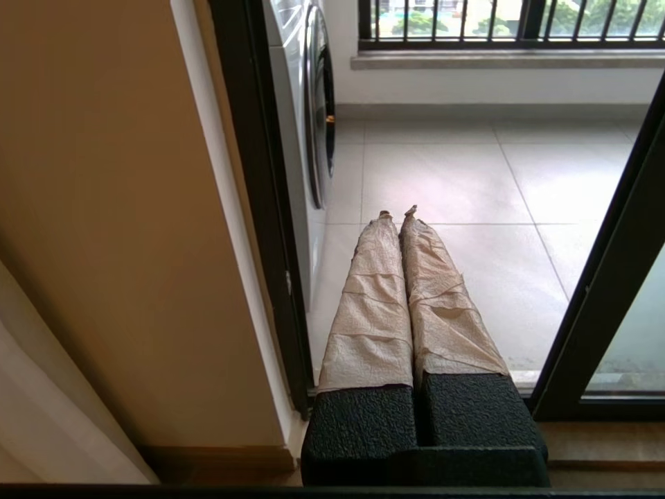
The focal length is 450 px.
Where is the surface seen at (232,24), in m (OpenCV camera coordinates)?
(-0.102, -0.228, 0.469)

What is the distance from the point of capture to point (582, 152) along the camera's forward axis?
1872 millimetres

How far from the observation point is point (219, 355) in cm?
69.5

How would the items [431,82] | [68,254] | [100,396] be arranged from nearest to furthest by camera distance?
[68,254]
[100,396]
[431,82]

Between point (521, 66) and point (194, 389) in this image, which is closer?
point (194, 389)

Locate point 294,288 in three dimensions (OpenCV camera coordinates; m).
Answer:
(-0.062, 0.064, 0.742)

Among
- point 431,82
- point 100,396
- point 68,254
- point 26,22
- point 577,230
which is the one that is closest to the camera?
point 26,22

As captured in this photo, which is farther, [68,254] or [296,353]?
[296,353]

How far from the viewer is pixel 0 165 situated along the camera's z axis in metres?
0.50

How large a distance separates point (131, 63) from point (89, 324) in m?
0.40

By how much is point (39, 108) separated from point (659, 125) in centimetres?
68.2

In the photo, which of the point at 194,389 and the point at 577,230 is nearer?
the point at 194,389

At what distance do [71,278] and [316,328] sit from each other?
70.9 centimetres

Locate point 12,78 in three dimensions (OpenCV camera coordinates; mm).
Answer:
(-296, -158, 438)

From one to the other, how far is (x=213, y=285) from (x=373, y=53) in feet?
5.80

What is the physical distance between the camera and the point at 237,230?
58.1 cm

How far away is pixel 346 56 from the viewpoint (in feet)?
6.74

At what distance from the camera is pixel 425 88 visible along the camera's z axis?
2.08 meters

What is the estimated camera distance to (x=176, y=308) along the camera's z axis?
0.63m

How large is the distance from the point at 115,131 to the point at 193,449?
672mm

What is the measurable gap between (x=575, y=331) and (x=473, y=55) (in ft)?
5.25

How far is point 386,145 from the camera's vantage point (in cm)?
199.8

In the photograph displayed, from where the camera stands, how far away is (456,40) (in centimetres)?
206.0
